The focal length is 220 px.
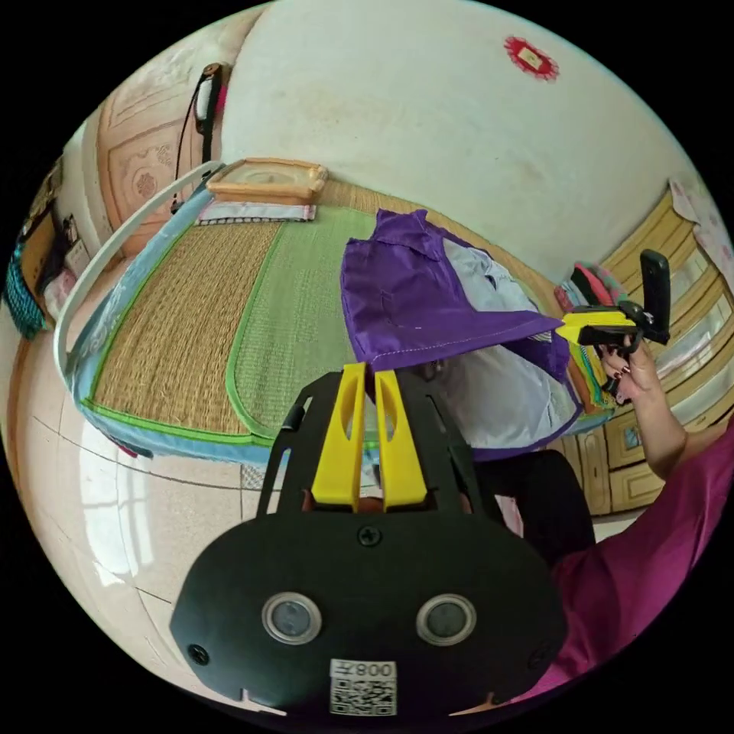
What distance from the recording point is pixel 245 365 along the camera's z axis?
1.303 feet

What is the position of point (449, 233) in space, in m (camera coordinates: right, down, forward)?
(0.436, -0.764, 0.971)

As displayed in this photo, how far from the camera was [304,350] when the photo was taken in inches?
18.00

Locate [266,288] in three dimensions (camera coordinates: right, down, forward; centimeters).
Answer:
(-26.7, -22.2, 49.3)

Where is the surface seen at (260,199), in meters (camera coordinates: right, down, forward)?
(-0.426, -0.684, 0.606)

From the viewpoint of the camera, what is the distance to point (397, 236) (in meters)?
0.755

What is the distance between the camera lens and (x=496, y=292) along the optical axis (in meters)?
0.862

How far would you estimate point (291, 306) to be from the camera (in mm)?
495

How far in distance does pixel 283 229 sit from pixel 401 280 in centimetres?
45.3

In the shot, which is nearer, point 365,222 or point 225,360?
point 225,360

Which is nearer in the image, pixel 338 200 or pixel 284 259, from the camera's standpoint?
pixel 284 259

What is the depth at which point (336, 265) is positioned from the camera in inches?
24.04

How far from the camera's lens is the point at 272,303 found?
0.481 meters

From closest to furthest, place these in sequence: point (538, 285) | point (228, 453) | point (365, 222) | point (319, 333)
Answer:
1. point (228, 453)
2. point (319, 333)
3. point (365, 222)
4. point (538, 285)

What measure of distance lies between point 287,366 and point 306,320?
13.1cm

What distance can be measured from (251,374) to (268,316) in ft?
0.500

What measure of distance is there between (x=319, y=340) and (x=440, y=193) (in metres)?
1.248

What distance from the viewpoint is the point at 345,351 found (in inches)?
19.17

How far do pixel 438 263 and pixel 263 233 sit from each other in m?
0.660

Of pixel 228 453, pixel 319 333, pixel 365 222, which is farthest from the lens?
pixel 365 222

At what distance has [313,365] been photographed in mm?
447

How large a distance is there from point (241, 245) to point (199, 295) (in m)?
0.235

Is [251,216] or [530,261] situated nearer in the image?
[251,216]
